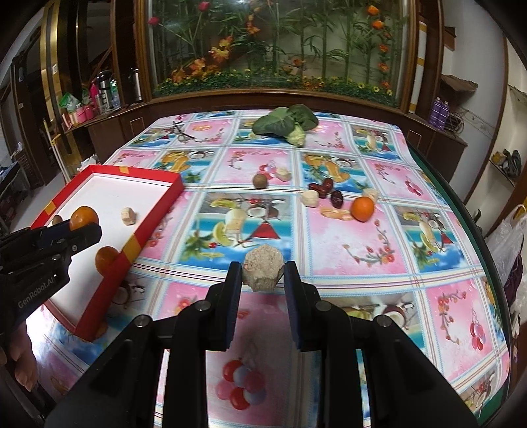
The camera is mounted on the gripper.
To centre the patterned cloth near x=345, y=257 in the photo, should the patterned cloth near x=345, y=257 be slid right or left, as seen from the camera?
left
For a time-of-flight sensor at the lens, would the brown fruit near x=260, y=180 or the plant display return its echo later? Answer the plant display or the brown fruit near x=260, y=180.
the plant display
If you rotated this photo by 180 degrees, would the plant display be the lower of the two, compared with the pale rough chunk?
yes
If the image were cropped to keep only x >= width / 2, would the part of the patterned cloth near x=345, y=257 be cut out?
no
With two side-by-side cameras at this spot, which would have the bigger pixel offset between views: the pale rough chunk or the plant display?
the pale rough chunk
If this image were a map with north pointing down, which of the brown fruit near x=260, y=180 or the plant display would lie further north?
the brown fruit
